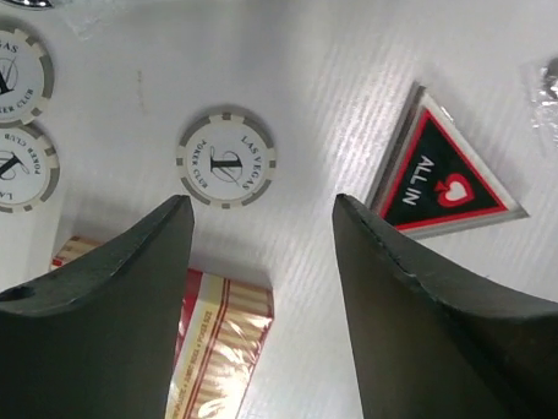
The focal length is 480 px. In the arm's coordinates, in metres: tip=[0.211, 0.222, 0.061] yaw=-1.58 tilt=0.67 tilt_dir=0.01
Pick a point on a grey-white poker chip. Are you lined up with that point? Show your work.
Grey-white poker chip: at (225, 150)
Going straight down, the gripper lands at: (264, 168)
Error right in the image: about -0.016 m
Error up in the image: about 0.008 m
Image right, in the arm's axes = (cos(yaw), sin(yaw)) = (cos(-1.58), sin(-1.58)) = (-0.009, -1.000)
Image up, in the arm's axes = (-sin(yaw), cos(yaw)) = (1.000, -0.009)
Move = error right * image right + error up * image up = -0.016 * (-0.009, -1.000) + 0.008 * (1.000, -0.009) = (0.008, 0.016) m
New position = tip + move = (0.211, 0.222) + (0.008, 0.016) = (0.219, 0.238) m
Length of the move = sqrt(0.008^2 + 0.016^2) = 0.018 m
Lined up (within 0.02 m)? 0.018 < 0.02, so yes
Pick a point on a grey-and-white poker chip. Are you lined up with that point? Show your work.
Grey-and-white poker chip: at (10, 168)
Going straight down, the gripper lands at: (264, 168)
Error right in the image: about -0.103 m
Error up in the image: about 0.002 m
Image right, in the arm's axes = (cos(yaw), sin(yaw)) = (cos(-1.58), sin(-1.58)) = (-0.009, -1.000)
Image up, in the arm's axes = (-sin(yaw), cos(yaw)) = (1.000, -0.009)
Move = error right * image right + error up * image up = -0.103 * (-0.009, -1.000) + 0.002 * (1.000, -0.009) = (0.003, 0.103) m
New position = tip + move = (0.211, 0.222) + (0.003, 0.103) = (0.214, 0.325) m
Length of the move = sqrt(0.003^2 + 0.103^2) = 0.103 m
Lined up (within 0.02 m)? 0.103 >= 0.02, so no
